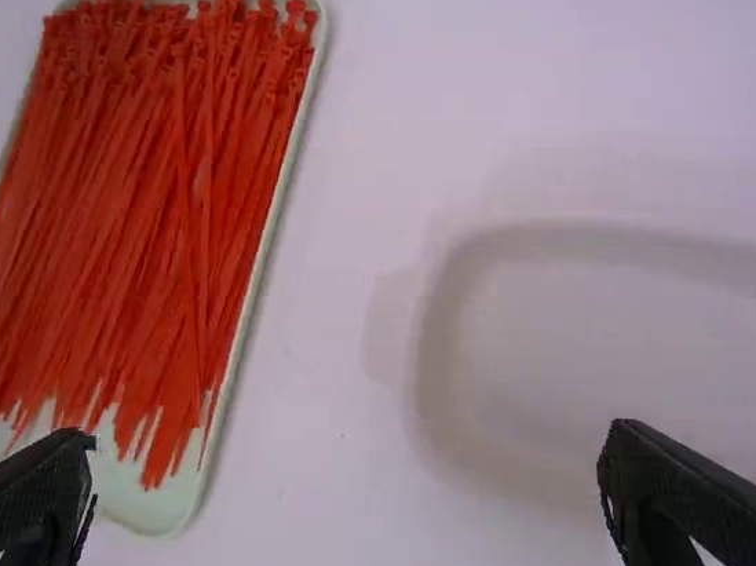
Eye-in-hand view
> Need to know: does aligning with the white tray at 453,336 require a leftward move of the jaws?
no
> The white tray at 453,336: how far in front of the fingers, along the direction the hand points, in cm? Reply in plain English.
The forward offset of the white tray at 453,336 from the gripper's fingertips along the gripper's pointing direction is 18.5 cm.
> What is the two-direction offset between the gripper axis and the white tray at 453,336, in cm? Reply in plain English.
To line the gripper up with the white tray at 453,336 in its own frame, it should move 6.0 cm to the right and 10.0 cm down.
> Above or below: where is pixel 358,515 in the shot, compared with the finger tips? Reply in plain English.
In the shot, pixel 358,515 is below the finger tips.
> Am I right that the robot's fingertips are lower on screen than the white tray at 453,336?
Yes.
